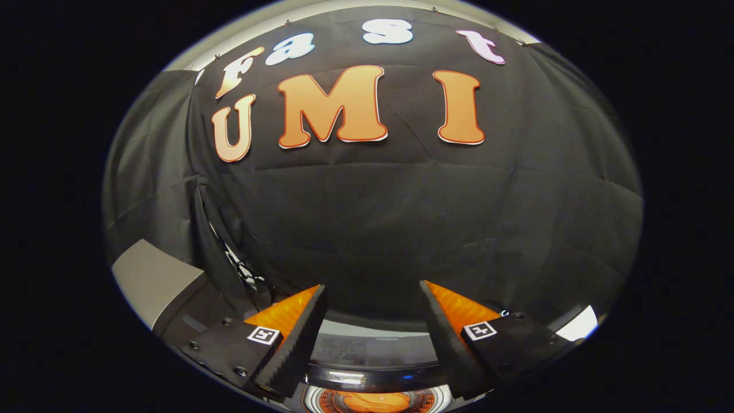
**Estimate the camera's range to the spot at x=269, y=196. Tell me briefly.**
The distance between the lens and the spot at x=269, y=196 is 66.1 cm.

**Estimate the camera's range to the spot at x=300, y=170. Tell me briefly.**
The distance between the lens and the spot at x=300, y=170 is 60.1 cm.

**Estimate the camera's range to the spot at x=386, y=281. Tell me briefly.**
The distance between the lens and the spot at x=386, y=281 is 73.4 cm.

**Estimate the camera's range to the spot at x=394, y=245. Tell me briefly.**
The distance between the lens and the spot at x=394, y=245 is 66.3 cm.

**Estimate the camera's range to the spot at x=240, y=263. Tell me briefly.**
The distance between the lens and the spot at x=240, y=263 is 84.2 cm.

**Estimate the camera's range to the spot at x=413, y=121. Tell me briefly.**
The distance between the lens and the spot at x=413, y=121 is 50.0 cm.

**What distance is the spot at x=292, y=87 from the camera at? Tell me briefly.**
The camera is separated from the spot at x=292, y=87 by 47.4 cm.

